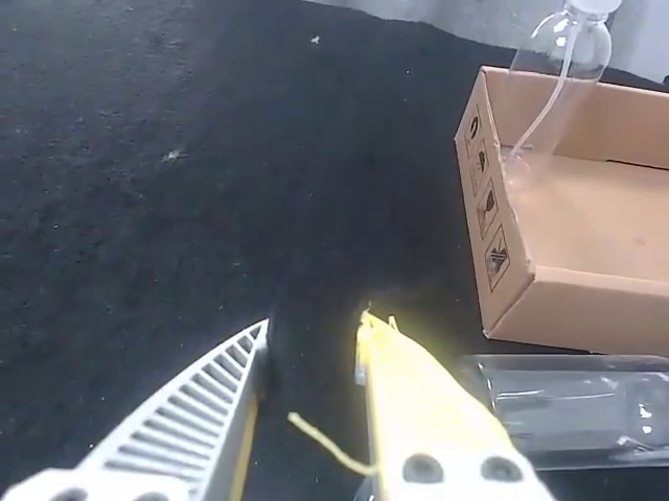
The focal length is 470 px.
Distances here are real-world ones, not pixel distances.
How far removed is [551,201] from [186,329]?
232 mm

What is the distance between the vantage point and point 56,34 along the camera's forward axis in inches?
13.04

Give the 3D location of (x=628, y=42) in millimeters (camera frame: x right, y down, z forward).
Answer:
(403, -271, 626)

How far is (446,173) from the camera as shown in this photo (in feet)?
0.944

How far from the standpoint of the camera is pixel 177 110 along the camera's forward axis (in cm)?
29.6

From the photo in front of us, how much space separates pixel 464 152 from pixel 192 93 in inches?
6.93

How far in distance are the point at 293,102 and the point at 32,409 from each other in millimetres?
224

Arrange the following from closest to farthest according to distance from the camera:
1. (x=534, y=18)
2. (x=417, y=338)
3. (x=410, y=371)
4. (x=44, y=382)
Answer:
1. (x=410, y=371)
2. (x=44, y=382)
3. (x=417, y=338)
4. (x=534, y=18)

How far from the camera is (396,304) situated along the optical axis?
8.96 inches

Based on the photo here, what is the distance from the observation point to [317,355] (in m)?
0.208

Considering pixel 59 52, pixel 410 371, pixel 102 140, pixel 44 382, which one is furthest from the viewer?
pixel 59 52

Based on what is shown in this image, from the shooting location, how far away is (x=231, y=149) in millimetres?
280

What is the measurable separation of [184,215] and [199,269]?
0.116 feet

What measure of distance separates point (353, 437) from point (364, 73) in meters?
0.252

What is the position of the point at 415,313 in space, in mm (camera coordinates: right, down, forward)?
(44, 32, 225)

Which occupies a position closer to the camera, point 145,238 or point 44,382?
point 44,382

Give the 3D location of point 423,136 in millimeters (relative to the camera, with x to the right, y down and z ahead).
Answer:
(65, -72, 307)

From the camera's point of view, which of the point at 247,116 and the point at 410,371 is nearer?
the point at 410,371

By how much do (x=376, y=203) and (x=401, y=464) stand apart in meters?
0.195

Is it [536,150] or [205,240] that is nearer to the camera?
[205,240]

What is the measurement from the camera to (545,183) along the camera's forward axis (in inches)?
12.37

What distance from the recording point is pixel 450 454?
8.3 cm

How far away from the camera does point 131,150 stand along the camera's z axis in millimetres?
270
